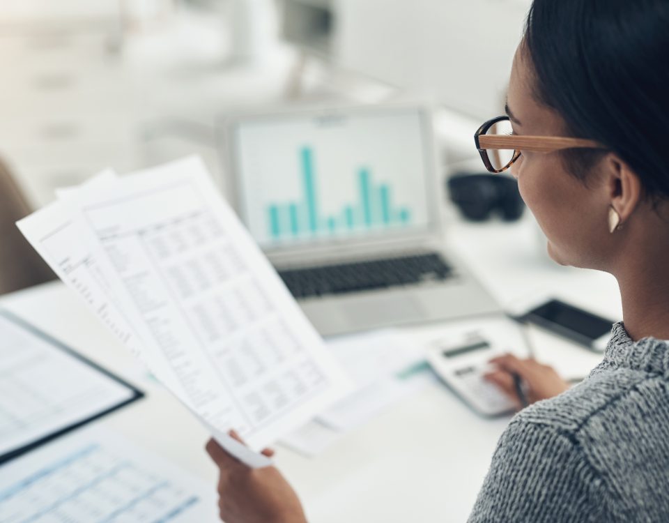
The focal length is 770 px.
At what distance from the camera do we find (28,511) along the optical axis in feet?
2.82

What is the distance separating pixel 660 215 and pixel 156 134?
363 cm

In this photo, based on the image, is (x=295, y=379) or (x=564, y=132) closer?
(x=564, y=132)

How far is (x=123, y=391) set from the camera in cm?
110

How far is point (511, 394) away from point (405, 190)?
533 millimetres

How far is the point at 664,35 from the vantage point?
1.70 feet

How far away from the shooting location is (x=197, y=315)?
93cm

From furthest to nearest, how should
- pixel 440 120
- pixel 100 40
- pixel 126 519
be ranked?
pixel 100 40
pixel 440 120
pixel 126 519

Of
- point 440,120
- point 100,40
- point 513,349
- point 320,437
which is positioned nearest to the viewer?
point 320,437

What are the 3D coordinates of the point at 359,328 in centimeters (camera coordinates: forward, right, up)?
(126, 4, -11)

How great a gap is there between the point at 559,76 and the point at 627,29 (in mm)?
66

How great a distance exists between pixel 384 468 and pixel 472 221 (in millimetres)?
846

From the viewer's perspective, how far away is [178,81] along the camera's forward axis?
4633 mm

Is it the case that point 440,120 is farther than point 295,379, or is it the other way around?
point 440,120

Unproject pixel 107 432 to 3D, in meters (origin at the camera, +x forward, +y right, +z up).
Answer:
(1.01, -0.30, -0.23)

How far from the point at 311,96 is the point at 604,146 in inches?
134

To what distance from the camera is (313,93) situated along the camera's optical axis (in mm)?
3936

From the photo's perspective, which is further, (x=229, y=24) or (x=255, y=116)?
(x=229, y=24)

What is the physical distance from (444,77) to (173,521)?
1.77 m

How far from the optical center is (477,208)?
5.42ft

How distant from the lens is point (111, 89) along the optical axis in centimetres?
297

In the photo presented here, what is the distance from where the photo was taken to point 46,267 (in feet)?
5.13

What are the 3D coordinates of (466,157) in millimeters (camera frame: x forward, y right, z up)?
(2107, 364, 287)
